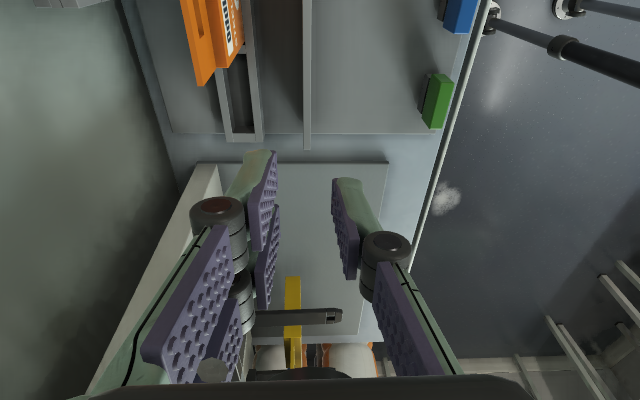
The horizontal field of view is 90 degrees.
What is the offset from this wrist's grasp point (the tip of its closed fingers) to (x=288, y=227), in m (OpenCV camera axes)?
(-0.032, 0.027, 0.254)

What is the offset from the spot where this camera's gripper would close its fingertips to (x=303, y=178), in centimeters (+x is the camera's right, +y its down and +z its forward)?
(-1.2, -2.9, 21.1)

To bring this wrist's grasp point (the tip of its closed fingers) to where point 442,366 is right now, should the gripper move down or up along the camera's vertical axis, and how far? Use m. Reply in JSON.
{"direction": "down", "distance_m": 0.027}

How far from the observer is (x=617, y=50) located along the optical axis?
105.6 centimetres

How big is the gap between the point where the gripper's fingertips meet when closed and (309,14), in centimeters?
15.0

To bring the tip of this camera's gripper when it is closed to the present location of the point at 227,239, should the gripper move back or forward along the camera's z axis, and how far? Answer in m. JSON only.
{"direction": "back", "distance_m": 0.048}

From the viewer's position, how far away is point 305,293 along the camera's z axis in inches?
18.43

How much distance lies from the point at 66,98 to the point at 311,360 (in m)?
0.879

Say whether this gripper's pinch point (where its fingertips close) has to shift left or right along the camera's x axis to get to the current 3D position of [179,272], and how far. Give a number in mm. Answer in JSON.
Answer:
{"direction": "left", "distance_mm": 24}

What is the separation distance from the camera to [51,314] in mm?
186

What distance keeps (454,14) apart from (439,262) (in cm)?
161.0

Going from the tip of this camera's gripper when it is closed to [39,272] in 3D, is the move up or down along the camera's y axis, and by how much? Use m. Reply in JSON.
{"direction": "down", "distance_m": 0.034}

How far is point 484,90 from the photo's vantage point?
1.121 meters

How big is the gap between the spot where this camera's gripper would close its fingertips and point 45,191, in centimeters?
15.8

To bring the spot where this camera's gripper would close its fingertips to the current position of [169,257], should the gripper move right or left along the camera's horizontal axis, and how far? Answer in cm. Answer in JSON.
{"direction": "left", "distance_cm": 10.1}

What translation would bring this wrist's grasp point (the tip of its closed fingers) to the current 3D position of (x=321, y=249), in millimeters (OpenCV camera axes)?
(8, 57, 280)

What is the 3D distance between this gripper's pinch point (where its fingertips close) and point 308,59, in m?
0.143

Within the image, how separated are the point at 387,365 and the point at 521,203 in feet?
4.784

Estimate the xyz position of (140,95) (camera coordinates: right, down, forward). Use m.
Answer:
(-0.161, -0.094, 0.289)

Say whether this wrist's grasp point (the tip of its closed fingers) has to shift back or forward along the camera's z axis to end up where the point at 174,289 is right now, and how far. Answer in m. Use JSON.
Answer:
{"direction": "back", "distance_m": 0.069}
